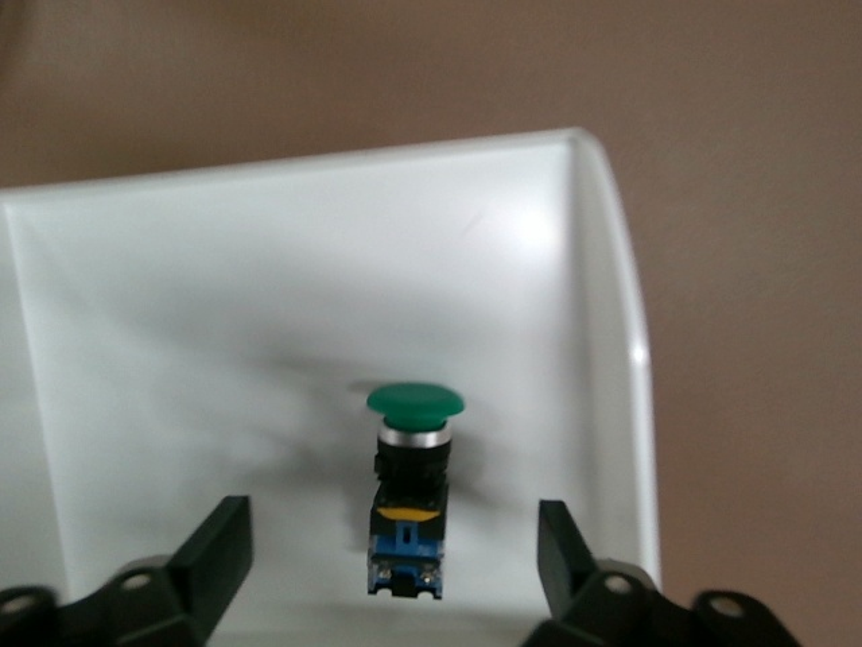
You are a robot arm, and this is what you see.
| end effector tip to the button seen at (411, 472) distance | 4.2 centimeters |
